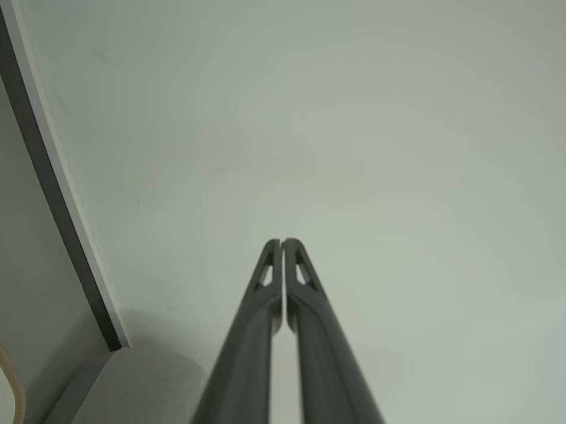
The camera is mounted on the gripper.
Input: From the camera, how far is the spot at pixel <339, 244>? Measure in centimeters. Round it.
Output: 65 centimeters
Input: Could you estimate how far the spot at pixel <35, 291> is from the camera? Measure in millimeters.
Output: 553 millimeters
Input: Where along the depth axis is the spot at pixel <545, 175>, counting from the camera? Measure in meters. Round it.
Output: 0.58 meters
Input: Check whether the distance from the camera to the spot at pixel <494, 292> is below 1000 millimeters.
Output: yep
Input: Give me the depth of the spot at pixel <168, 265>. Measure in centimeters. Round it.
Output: 68 centimeters
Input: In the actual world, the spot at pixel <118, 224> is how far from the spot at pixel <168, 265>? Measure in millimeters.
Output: 146 millimeters
